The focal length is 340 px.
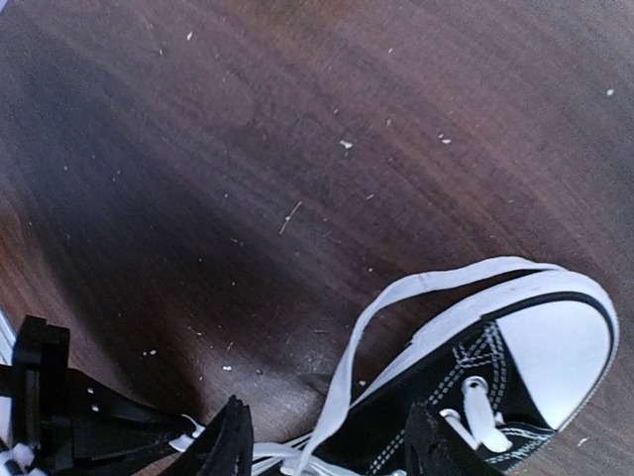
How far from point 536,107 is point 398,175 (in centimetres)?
8.4

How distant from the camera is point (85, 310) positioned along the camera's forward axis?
0.607ft

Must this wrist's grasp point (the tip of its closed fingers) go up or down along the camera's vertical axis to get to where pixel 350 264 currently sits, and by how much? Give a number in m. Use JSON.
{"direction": "up", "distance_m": 0.041}

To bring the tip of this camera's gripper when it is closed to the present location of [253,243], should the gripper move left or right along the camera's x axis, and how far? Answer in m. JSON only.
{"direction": "left", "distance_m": 0.036}

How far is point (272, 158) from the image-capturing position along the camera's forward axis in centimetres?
16.2

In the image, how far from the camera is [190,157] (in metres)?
0.169

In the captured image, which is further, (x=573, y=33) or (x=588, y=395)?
(x=573, y=33)

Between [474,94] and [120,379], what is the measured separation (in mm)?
269

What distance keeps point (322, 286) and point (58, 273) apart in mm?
192

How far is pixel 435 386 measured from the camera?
118 mm

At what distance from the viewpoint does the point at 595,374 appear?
0.102 metres

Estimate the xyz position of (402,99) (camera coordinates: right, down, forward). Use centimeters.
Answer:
(3.9, -6.6, 15.1)

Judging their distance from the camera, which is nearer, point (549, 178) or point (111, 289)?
point (549, 178)

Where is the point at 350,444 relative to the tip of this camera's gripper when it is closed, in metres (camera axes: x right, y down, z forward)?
(0.010, 0.035, 0.033)

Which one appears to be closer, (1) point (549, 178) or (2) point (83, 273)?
(1) point (549, 178)

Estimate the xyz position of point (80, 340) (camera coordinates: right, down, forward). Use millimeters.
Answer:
(-170, 74, 187)

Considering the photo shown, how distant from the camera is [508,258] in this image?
14.4 centimetres

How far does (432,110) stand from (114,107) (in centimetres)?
19.2

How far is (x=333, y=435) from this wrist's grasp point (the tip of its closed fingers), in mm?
48

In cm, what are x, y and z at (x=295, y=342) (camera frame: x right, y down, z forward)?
(-1.3, 5.3, 16.1)

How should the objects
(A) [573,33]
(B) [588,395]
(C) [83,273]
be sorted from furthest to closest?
(C) [83,273], (A) [573,33], (B) [588,395]

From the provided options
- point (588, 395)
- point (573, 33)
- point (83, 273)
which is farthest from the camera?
point (83, 273)

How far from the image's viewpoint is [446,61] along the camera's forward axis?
147mm

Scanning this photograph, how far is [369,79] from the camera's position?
0.153 metres

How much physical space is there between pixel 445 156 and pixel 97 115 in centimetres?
21.6

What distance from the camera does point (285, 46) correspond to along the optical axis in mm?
160

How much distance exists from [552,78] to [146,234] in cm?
24.2
